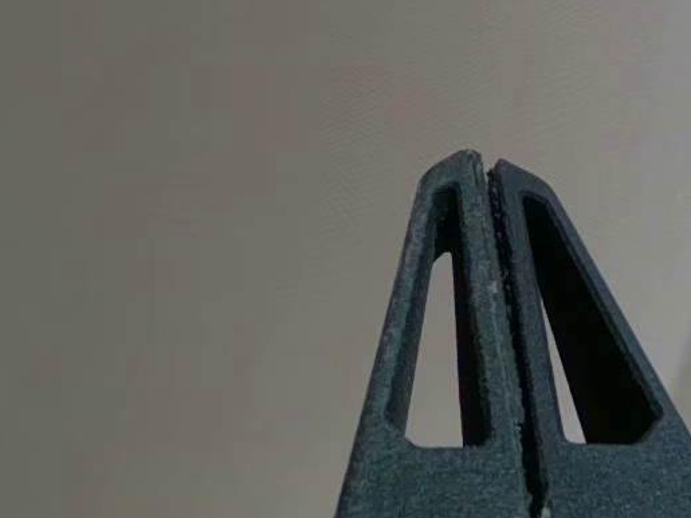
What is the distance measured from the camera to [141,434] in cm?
62.4

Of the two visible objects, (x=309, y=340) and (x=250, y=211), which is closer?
(x=250, y=211)

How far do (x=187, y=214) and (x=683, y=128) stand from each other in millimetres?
283

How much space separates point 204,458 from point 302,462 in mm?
71

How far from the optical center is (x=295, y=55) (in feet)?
1.420

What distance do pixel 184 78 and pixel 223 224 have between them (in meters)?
0.096

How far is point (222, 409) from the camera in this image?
2.010 ft

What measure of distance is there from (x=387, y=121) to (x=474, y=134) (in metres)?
0.049

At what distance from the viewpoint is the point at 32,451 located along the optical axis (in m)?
0.628

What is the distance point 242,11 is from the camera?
0.414 m

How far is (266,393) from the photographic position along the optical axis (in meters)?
0.606

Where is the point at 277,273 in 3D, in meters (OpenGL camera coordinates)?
(-0.040, -0.008, -0.530)

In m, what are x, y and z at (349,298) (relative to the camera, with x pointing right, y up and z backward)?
(0.003, -0.024, -0.549)

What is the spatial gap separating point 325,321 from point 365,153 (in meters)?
0.132

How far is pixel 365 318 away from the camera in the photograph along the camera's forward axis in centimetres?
56.3

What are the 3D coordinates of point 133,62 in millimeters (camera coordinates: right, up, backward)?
(-103, 96, -430)

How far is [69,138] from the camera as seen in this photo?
1.499 ft

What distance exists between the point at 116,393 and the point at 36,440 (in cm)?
7.6

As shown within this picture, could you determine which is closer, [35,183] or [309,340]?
[35,183]

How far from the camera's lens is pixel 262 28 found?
0.421m
